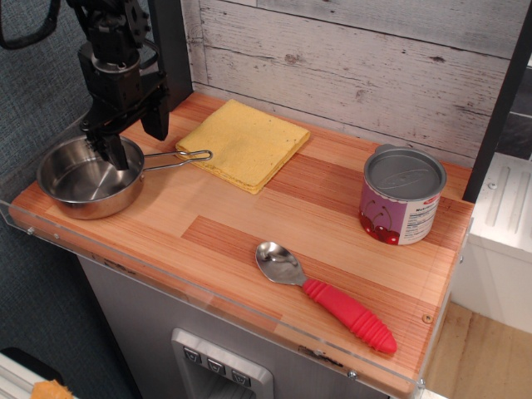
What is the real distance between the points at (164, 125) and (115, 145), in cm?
6.6
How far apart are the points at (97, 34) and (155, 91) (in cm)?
9.5
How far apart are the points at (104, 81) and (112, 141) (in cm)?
5.4
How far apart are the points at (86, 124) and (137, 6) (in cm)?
11.0
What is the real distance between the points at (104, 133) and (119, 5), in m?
0.122
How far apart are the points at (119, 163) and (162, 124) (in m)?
0.060
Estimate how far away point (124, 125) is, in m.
0.473
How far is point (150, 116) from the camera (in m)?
0.506
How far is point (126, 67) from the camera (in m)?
0.418
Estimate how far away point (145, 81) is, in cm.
47.8
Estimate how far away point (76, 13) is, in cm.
38.8
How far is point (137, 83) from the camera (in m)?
0.449
